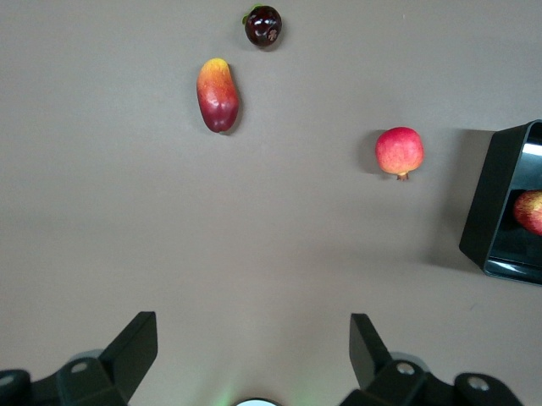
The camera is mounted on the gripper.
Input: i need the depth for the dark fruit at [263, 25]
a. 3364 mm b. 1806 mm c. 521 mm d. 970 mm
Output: c
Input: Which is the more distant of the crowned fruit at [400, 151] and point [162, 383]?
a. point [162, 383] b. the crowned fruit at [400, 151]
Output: a
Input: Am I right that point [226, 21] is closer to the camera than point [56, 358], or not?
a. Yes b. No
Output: a
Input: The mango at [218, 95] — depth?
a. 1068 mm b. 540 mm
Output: b
